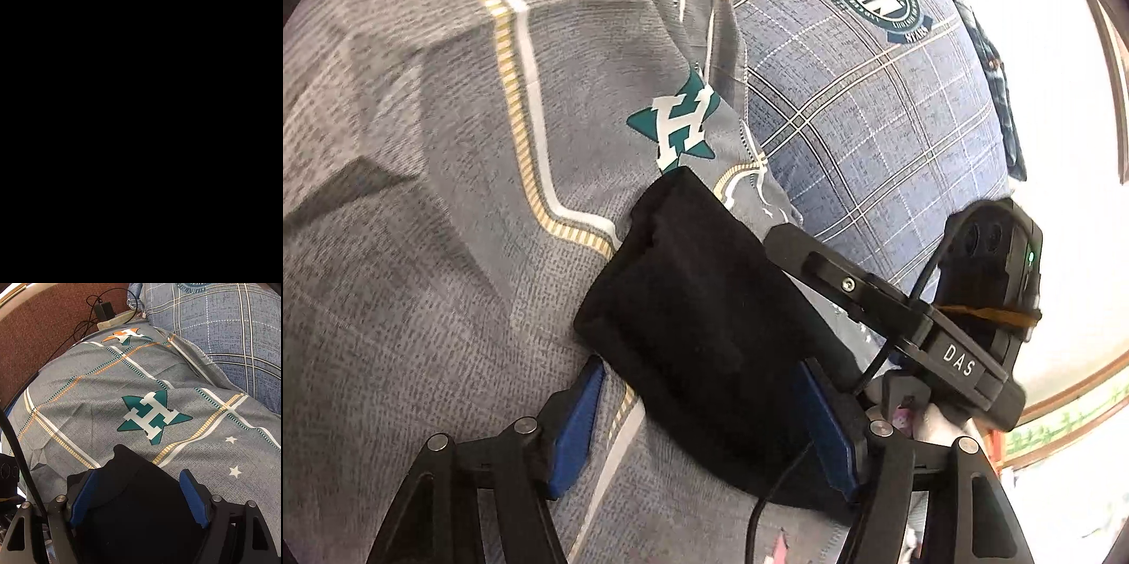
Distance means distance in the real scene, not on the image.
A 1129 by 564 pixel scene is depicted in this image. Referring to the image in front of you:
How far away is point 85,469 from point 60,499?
0.141m

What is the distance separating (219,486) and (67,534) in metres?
0.142

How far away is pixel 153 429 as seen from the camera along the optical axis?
0.197 m

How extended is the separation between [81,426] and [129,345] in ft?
0.609

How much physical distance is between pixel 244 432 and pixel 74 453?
0.856ft

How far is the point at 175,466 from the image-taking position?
5.76 inches

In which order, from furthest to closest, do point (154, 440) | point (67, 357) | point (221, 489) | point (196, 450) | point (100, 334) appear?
point (100, 334) > point (67, 357) > point (154, 440) > point (196, 450) > point (221, 489)

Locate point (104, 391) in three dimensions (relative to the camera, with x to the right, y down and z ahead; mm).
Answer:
(-59, -54, 215)

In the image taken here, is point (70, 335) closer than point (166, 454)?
No

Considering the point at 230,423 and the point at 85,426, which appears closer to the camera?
the point at 230,423

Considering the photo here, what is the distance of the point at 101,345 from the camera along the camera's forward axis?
248 millimetres

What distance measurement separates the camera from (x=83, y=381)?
0.698 feet

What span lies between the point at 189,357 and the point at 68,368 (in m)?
0.251

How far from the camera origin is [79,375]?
218mm

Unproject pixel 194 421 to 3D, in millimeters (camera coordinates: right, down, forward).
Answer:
(80, -4, 188)

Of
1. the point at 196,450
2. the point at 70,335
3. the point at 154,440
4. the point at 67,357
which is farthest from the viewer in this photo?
the point at 70,335

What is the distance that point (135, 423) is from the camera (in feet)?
0.672

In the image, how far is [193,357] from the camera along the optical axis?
0.245m

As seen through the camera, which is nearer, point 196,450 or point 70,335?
point 196,450

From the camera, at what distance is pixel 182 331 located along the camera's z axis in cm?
23.9

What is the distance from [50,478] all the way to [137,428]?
17.4cm

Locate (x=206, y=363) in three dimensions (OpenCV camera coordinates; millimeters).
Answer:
(134, -125, 229)

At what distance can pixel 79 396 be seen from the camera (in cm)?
20.3
